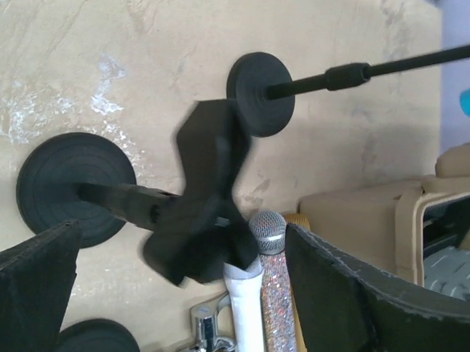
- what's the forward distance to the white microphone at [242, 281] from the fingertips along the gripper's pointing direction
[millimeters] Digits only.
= 88
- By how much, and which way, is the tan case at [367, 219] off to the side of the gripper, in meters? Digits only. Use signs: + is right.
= 0.201
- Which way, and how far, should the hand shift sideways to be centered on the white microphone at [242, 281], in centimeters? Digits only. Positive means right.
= 5.5
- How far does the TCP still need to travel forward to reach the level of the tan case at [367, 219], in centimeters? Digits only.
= 14.3
